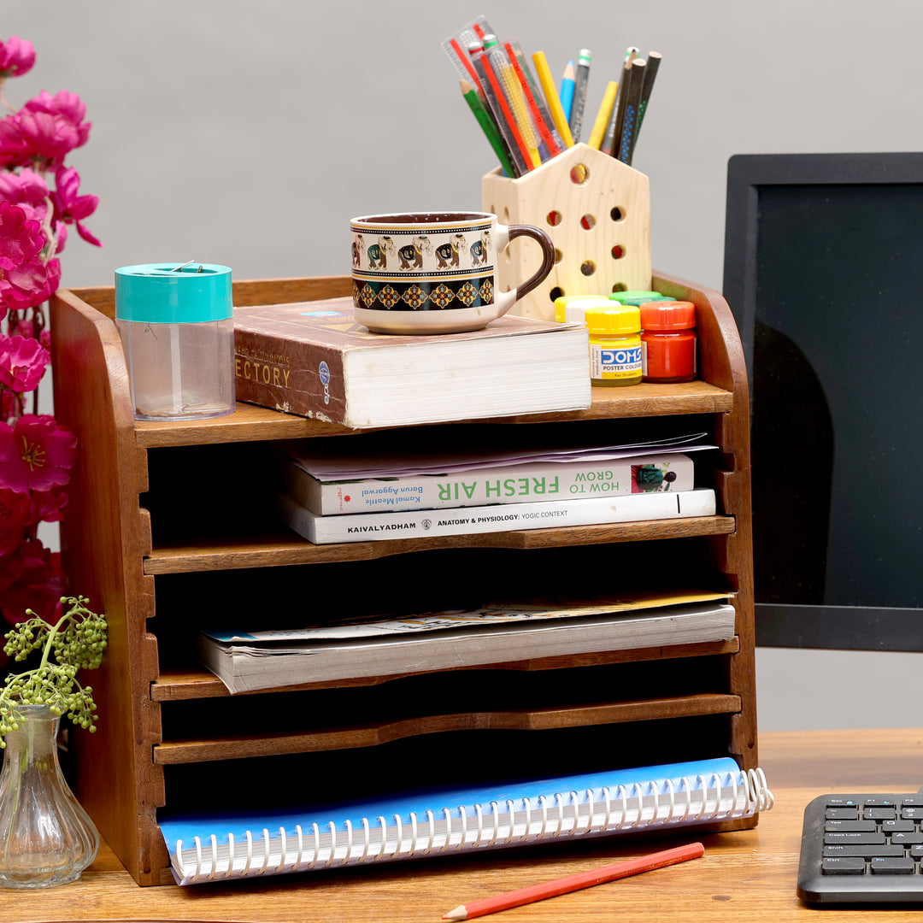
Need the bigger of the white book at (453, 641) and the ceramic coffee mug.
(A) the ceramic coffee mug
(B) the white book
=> B
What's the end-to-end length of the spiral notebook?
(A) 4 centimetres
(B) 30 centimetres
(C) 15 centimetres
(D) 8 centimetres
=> B
